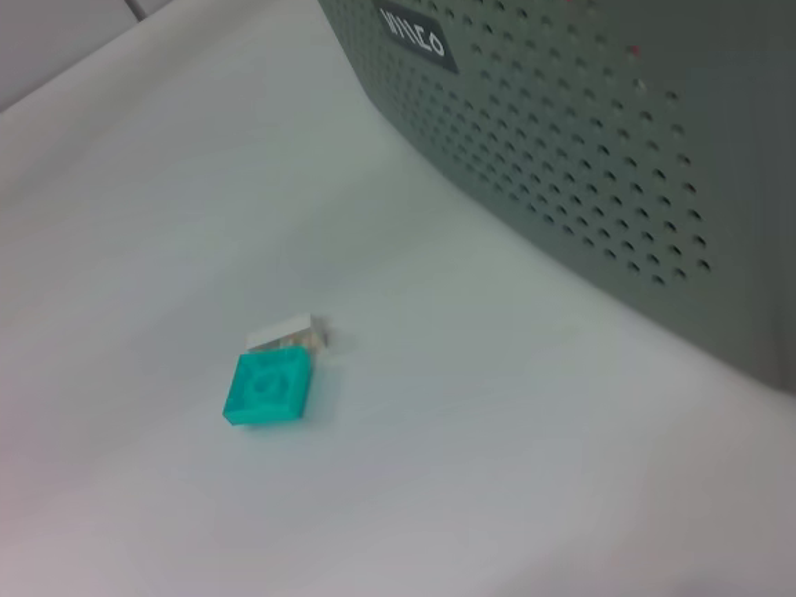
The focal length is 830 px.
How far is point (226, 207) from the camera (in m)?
0.47
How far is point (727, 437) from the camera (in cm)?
26.8
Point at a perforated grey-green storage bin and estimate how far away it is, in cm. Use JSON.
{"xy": [598, 83], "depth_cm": 22.1}
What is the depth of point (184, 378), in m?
0.39
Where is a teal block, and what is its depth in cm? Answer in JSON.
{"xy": [269, 382], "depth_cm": 35.0}
